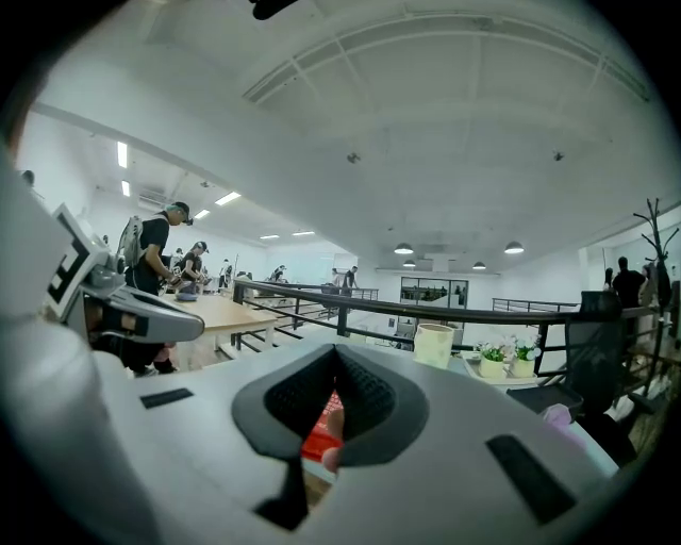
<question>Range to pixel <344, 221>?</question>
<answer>about 383.7 centimeters</answer>
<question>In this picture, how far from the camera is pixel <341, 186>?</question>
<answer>about 334.3 centimeters</answer>
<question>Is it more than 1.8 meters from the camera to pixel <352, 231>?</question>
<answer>yes</answer>
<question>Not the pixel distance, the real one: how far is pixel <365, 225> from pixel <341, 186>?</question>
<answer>about 163.2 centimeters</answer>
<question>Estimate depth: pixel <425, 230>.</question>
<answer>about 463.2 centimeters</answer>
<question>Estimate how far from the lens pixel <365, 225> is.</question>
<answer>about 469.6 centimeters</answer>
